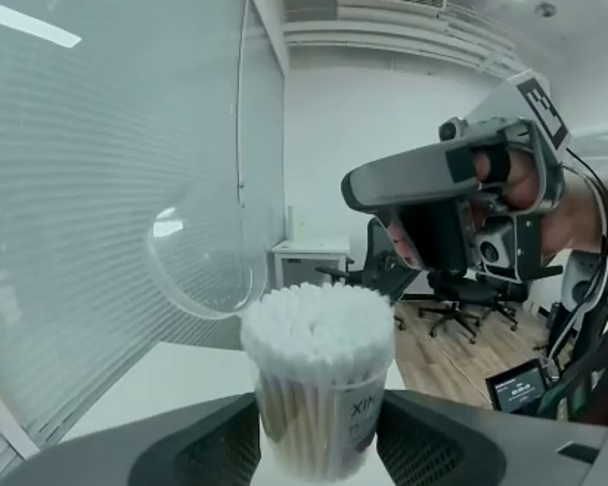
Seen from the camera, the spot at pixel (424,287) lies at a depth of 237 centimeters.
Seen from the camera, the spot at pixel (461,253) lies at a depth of 16 centimeters.
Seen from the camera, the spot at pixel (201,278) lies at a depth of 76 centimeters.
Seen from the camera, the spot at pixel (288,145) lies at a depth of 209 centimeters.
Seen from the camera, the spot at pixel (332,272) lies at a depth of 147 centimeters.
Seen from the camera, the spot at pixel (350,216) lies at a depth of 218 centimeters.
